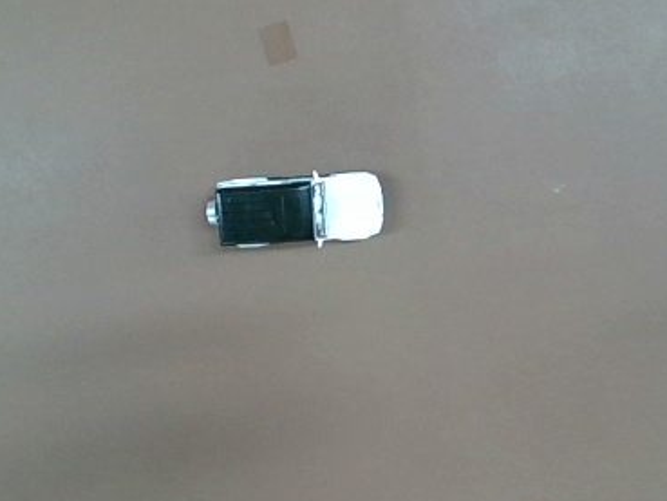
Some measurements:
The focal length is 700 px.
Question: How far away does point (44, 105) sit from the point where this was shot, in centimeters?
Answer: 55.9 centimeters

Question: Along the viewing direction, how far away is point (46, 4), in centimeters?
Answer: 54.9 centimeters

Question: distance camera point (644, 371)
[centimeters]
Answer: 56.4 centimeters

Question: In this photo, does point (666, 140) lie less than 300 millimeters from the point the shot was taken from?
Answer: no

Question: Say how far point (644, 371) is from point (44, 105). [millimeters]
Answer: 528 millimeters

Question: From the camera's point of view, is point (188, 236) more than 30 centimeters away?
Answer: yes

